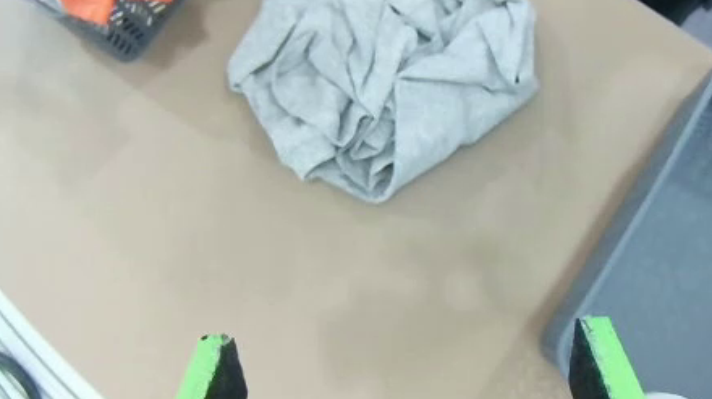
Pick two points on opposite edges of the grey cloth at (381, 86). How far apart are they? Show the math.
True size ≈ 26.4 cm
Opposite edges: (229, 77), (531, 95)
Size in pixels = sqrt((531 - 229)^2 + (95 - 77)^2) = 303 px
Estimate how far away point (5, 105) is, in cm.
51.3
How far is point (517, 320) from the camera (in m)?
0.47
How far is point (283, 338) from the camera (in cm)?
47.1
